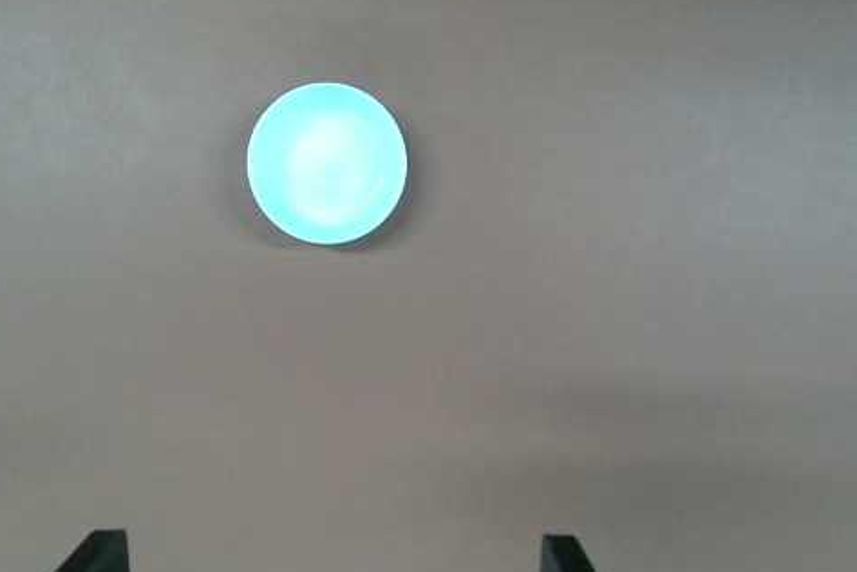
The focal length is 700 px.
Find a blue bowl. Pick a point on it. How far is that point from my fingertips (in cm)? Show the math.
Where the fingertips would meet: pixel (341, 551), depth ≈ 16.4 cm
Blue bowl: pixel (329, 163), depth ≈ 56.6 cm
Ahead = object depth - fingertip depth = 56.6 - 16.4 = 40.2 cm
Right of the fingertips ≈ -3.6 cm
Down from the fingertips ≈ -16.6 cm
Distance = √(ahead² + right² + down²) = √(40.2² + (-3.6)² + (-16.6)²) = 43.6 cm
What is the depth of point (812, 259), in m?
0.594
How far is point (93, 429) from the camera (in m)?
0.590
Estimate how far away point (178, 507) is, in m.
0.600
